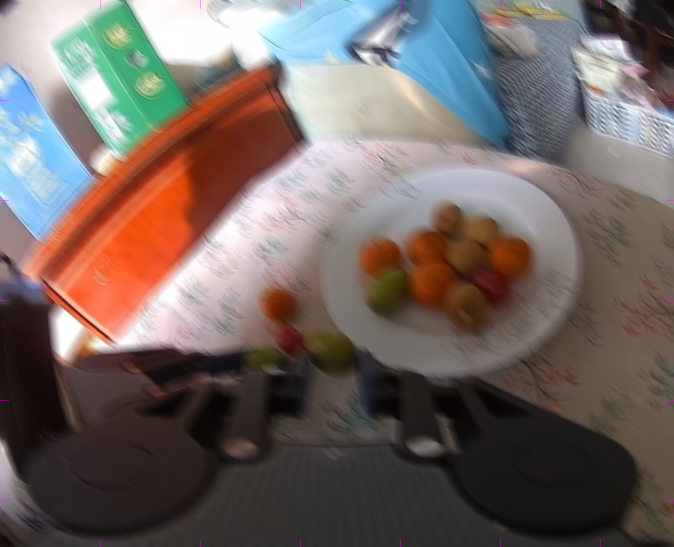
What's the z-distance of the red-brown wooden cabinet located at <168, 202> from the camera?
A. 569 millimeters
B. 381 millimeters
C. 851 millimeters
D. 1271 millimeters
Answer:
B
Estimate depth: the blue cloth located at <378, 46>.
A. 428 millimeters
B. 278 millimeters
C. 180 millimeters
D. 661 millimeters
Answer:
B
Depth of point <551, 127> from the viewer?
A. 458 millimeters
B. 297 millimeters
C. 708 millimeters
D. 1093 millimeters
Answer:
A
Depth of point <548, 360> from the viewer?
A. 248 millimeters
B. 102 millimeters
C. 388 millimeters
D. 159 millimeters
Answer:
D
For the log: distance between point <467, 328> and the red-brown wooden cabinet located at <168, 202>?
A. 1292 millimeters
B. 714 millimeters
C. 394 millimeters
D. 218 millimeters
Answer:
C
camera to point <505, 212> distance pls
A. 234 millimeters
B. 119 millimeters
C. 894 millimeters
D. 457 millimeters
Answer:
A
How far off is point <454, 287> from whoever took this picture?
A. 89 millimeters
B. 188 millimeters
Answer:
B
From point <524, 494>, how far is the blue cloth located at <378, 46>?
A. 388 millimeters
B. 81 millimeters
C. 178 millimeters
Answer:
A
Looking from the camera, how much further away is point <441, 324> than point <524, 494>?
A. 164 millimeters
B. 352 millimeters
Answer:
A
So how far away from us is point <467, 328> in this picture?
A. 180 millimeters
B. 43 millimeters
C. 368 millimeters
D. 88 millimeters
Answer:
A
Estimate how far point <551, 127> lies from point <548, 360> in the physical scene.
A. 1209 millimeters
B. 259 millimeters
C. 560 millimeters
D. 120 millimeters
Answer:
C
